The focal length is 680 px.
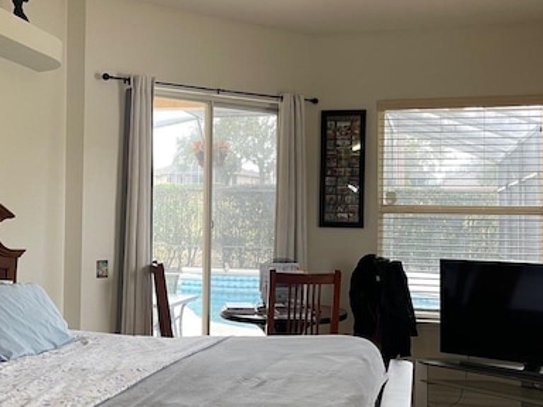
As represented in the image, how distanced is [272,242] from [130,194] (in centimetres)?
113

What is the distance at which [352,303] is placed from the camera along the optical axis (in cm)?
479

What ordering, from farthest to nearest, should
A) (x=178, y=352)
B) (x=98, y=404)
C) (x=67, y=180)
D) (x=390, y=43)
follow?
(x=390, y=43), (x=67, y=180), (x=178, y=352), (x=98, y=404)

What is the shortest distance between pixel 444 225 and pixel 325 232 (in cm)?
86

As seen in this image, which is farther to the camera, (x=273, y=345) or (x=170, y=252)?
(x=170, y=252)

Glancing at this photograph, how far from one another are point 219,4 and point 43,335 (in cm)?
254

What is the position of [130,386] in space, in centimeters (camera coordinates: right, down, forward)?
(-48, 62, 227)

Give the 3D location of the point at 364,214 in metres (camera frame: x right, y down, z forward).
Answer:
(0.68, 0.08, 5.06)

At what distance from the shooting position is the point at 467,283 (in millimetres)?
4534

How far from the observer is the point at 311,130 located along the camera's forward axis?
514 cm

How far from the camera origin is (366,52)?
16.7 feet

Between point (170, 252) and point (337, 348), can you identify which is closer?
point (337, 348)

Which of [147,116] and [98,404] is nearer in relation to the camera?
[98,404]

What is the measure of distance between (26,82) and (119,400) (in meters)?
2.40

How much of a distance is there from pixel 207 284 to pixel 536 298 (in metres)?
2.13

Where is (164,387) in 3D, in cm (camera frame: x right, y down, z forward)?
(-35, 61, 224)

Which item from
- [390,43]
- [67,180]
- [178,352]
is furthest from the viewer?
[390,43]

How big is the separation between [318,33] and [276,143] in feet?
2.95

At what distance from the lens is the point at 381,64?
16.7 ft

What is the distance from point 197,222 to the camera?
185 inches

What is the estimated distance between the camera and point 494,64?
4936 mm

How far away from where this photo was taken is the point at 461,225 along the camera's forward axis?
16.4 ft

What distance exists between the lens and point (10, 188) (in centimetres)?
372
